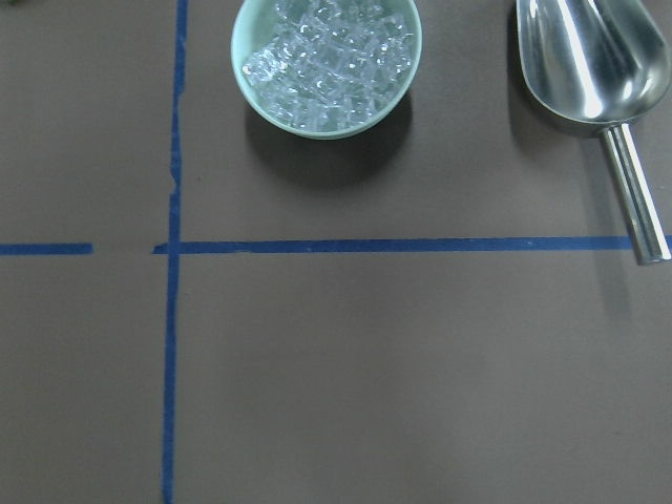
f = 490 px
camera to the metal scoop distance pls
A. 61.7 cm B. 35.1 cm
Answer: B
